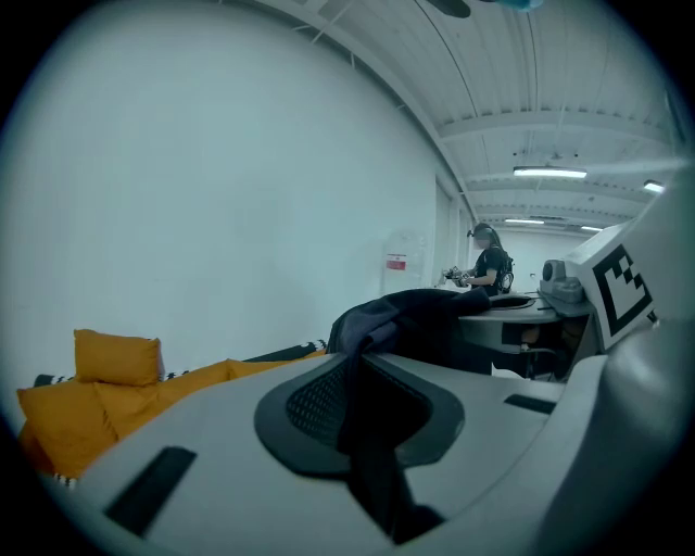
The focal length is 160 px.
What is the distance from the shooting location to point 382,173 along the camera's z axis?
118.3 centimetres

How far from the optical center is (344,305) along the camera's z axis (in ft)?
3.36

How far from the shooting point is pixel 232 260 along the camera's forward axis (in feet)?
1.89

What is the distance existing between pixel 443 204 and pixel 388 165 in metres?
2.38

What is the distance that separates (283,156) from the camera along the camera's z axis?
65.5 cm

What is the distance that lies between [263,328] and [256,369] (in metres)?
0.22

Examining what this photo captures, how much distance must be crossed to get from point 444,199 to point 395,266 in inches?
116.41

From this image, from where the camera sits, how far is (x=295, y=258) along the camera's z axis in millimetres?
773

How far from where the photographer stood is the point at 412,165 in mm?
1529

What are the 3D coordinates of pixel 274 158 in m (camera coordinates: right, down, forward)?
(-0.360, -0.543, 0.624)

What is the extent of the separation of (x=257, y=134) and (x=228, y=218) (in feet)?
1.38

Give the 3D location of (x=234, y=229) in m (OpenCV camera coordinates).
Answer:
(-0.472, -0.182, 0.563)

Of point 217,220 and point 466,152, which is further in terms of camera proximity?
point 466,152

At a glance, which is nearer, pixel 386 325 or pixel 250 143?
pixel 386 325

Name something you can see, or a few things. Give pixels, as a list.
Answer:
- person [490,267]

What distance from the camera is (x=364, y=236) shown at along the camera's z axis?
1096mm

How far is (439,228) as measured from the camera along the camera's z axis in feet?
9.06

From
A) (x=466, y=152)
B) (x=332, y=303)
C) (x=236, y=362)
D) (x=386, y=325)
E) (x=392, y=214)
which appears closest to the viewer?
(x=386, y=325)
